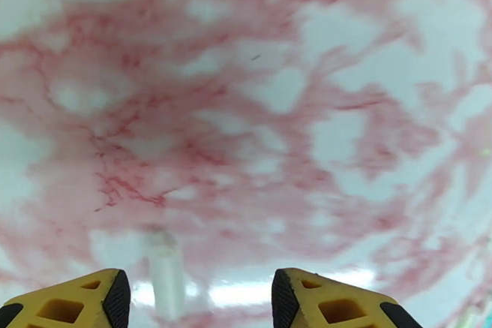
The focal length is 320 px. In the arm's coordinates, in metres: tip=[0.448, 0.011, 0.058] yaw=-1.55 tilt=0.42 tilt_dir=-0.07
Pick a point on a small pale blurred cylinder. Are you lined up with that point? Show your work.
Small pale blurred cylinder: pixel (165, 270)
Where the gripper would land: (201, 229)
Gap right in the image ≈ -0.016 m
Gap up in the image ≈ -0.022 m
Image right, in the arm's axes = (cos(yaw), sin(yaw)) = (cos(-1.55), sin(-1.55)) = (0.021, -1.000)
Image up, in the arm's axes = (-sin(yaw), cos(yaw)) = (1.000, 0.021)
Move = gap right × image right + gap up × image up = -0.016 × (0.021, -1.000) + (-0.022) × (1.000, 0.021) = (-0.022, 0.016) m
New position = tip + move = (0.448, 0.011) + (-0.022, 0.016) = (0.426, 0.027) m
Distance to move = √((-0.022)² + 0.016²) = 0.027 m
Lined up (within 0.02 m)? 0.027 ≥ 0.02, so no
